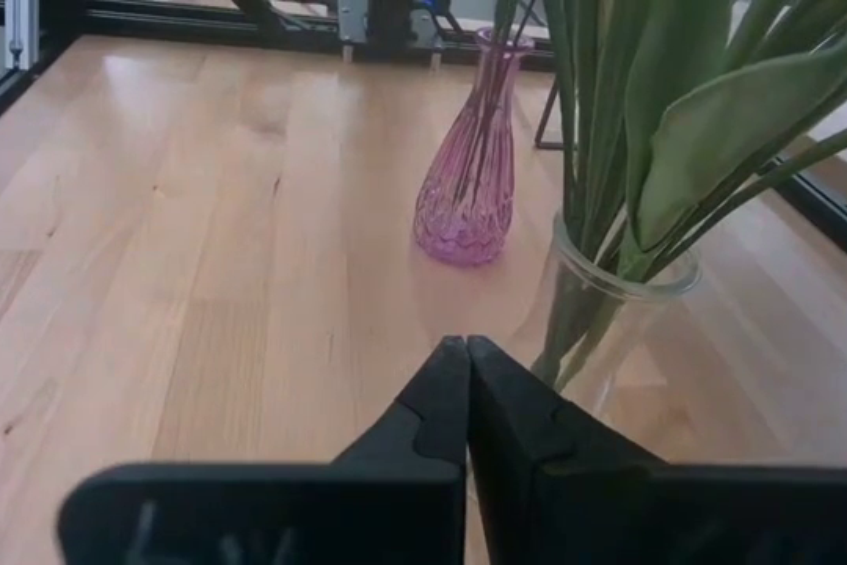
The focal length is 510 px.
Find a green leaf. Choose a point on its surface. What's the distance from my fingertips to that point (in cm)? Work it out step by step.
Where the fingertips would meet: pixel (469, 368), depth ≈ 10.9 cm
Green leaf: pixel (737, 112), depth ≈ 7.3 cm
Forward = object depth - fingertip depth = 7.3 - 10.9 = -3.6 cm
Right of the fingertips ≈ 3.5 cm
Down from the fingertips ≈ -4.3 cm
Distance = √(forward² + right² + down²) = √((-3.6)² + 3.5² + (-4.3)²) = 6.6 cm
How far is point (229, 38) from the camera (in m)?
0.572
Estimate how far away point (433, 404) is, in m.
0.074
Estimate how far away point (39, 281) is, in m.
0.294
